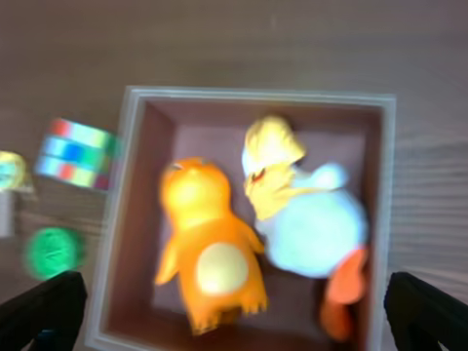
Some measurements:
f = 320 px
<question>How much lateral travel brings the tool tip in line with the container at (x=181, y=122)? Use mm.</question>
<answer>left by 49 mm</answer>
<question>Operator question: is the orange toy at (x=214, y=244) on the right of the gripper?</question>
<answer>no</answer>
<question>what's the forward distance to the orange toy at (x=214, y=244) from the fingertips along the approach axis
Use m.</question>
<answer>around 0.126 m</answer>
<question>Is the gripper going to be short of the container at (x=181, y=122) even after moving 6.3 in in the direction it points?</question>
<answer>yes</answer>
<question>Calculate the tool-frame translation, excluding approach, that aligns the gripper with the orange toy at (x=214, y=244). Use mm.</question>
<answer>left by 12 mm and down by 78 mm</answer>
